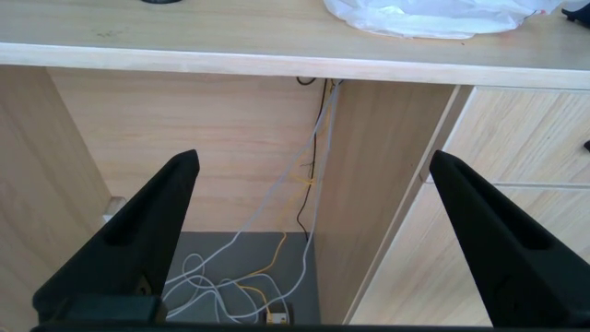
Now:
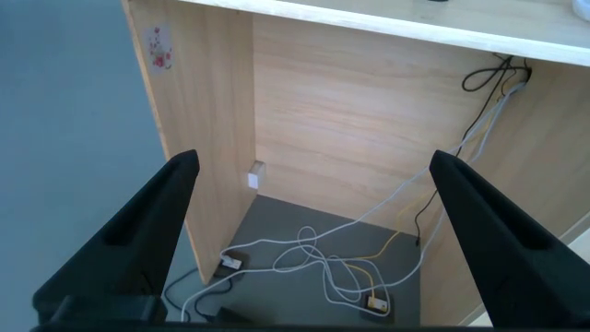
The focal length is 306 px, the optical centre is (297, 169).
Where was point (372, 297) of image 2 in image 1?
[269, 314]
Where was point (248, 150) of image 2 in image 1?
[94, 191]
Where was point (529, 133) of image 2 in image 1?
[354, 123]
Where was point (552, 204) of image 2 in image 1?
[372, 199]
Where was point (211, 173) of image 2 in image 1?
[19, 238]
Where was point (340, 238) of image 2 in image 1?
[231, 257]
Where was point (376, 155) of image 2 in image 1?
[240, 165]
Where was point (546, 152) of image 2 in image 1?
[364, 143]
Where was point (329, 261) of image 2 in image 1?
[220, 287]
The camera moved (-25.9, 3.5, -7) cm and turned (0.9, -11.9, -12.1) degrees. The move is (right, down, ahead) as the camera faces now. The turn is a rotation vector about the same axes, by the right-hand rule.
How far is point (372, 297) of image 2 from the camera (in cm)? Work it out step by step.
Match in image 1: (269, 314)
Lens distortion: small
Without the rotation = (269, 314) rotated by (-0.9, 11.9, 12.1) degrees = (302, 316)
Disparity in x = 302 − 372 = -70 px
Pixels from centre = 302 − 297 = 5 px
Depth = (focal length × move right − pixels from centre × move ahead) / disparity = (306 × (-25.9) − 5 × (-7)) / (-70) = (-7925.4 − (-35)) / (-70) = -7890.4 / (-70) = 112.7 cm
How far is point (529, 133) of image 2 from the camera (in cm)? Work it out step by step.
Match in image 1: (354, 123)
Lens distortion: small
Without the rotation = (354, 123) rotated by (-0.9, 11.9, 12.1) degrees = (431, 146)
Disparity in x = 431 − 529 = -98 px
Pixels from centre = 431 − 297 = 134 px
Depth = (focal length × move right − pixels from centre × move ahead) / disparity = (306 × (-25.9) − 134 × (-7)) / (-98) = (-7925.4 − (-938)) / (-98) = -6987.4 / (-98) = 71.3 cm
